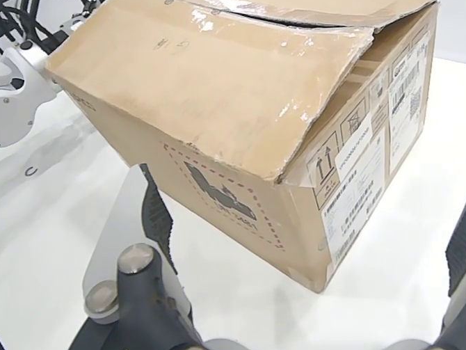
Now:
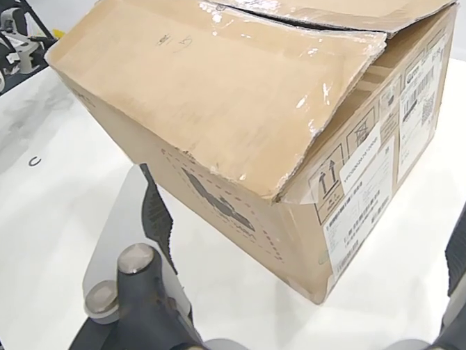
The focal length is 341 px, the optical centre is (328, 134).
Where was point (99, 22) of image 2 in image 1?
[96, 29]
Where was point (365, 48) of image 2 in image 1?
[354, 41]
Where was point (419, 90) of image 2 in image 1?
[406, 84]
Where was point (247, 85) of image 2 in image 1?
[245, 81]
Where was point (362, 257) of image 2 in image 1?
[358, 247]
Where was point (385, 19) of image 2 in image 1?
[372, 17]
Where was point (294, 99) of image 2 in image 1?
[290, 90]
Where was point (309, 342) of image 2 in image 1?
[311, 329]
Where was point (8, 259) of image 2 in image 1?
[8, 268]
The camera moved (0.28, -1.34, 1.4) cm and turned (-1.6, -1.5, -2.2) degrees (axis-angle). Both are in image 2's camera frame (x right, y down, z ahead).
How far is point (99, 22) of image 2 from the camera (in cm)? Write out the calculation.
In image 1: (96, 29)
Lens distortion: too large to triangulate
Estimated depth ~ 30.9 cm
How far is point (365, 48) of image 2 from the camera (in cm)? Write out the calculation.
In image 1: (354, 41)
Lens distortion: small
Without the rotation = (354, 41) rotated by (1.6, 1.5, 2.2) degrees = (367, 32)
Parallax in y = 32 - 48 = -16 px
Pixels from centre = 32 - 134 = -102 px
Depth = (focal length * move down - pixels from centre * move ahead) / parallax = (341 * (-1.34) - (-102) * 1.4) / (-16) = (-456.94 - (-142.8)) / (-16) = -314.14 / (-16) = 19.6 cm
